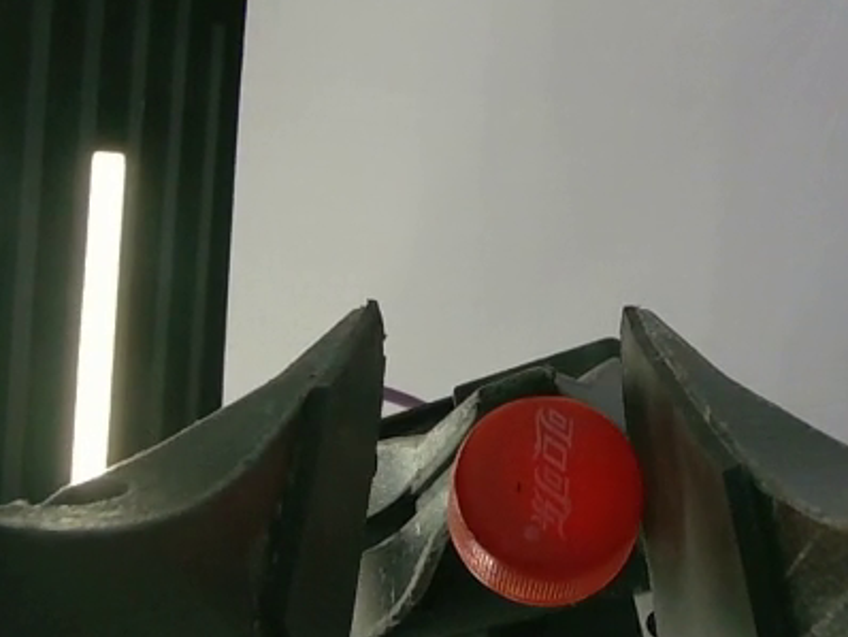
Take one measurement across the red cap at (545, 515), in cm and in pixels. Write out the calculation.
True span ≈ 3.0 cm
Endpoints: (545, 395), (545, 606)
Apparent span = 606 - 395 = 211 px
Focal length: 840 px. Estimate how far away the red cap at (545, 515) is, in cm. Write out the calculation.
Distance = focal length · true span / apparent span = 840 · 3.0 / 211 = 11.9 cm
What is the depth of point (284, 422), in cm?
9.0
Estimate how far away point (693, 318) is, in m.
0.76
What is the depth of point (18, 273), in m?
1.92
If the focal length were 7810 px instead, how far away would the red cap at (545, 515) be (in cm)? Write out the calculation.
Distance = focal length · true span / apparent span = 7810 · 3.0 / 211 = 111.0 cm
